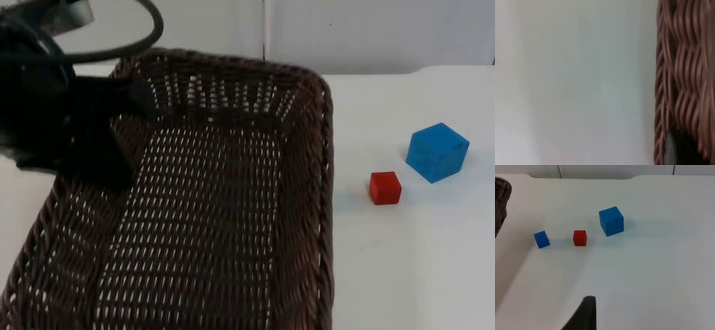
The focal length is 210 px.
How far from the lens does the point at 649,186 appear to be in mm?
677

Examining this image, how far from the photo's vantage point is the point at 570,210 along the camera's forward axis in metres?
0.630

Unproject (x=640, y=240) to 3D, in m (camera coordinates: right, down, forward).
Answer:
(0.091, -0.032, 0.526)

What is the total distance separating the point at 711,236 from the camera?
0.517m

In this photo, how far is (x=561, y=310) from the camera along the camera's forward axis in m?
0.420

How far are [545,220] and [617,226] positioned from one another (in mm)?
219

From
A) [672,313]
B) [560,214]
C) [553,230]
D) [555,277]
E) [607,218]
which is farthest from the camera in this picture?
[560,214]

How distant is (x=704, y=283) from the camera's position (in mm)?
433

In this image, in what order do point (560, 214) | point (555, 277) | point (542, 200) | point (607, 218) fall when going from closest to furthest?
point (555, 277) < point (607, 218) < point (560, 214) < point (542, 200)

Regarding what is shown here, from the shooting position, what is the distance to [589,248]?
0.523 metres

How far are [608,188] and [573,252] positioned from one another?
0.287 metres

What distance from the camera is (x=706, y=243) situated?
0.503 m

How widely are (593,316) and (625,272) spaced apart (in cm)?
37.4

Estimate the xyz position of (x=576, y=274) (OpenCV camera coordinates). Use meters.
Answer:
(-0.064, 0.048, 0.474)

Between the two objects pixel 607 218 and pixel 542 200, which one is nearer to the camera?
pixel 607 218

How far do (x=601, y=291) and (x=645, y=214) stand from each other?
0.881 ft

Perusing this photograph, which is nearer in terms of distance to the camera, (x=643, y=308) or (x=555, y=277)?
(x=643, y=308)

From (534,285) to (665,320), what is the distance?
0.919 feet

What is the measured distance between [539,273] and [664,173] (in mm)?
527

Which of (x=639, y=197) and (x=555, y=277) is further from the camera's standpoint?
(x=639, y=197)

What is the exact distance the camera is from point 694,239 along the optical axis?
1.691ft

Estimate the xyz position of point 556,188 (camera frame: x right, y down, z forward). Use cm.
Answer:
(-16.0, -21.8, 71.1)

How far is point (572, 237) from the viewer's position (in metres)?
0.554
